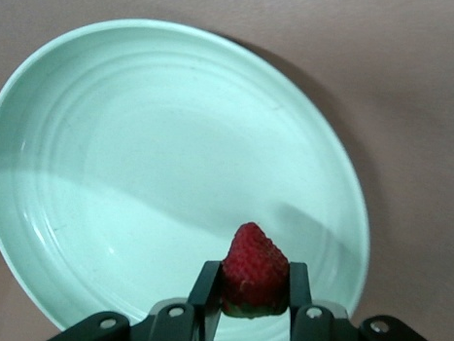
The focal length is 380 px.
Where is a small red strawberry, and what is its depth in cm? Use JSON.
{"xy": [257, 268], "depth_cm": 14.5}
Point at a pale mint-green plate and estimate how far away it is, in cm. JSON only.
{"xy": [142, 136], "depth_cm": 19.0}
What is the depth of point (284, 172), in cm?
18.4
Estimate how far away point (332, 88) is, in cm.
17.3
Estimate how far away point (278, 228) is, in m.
0.194
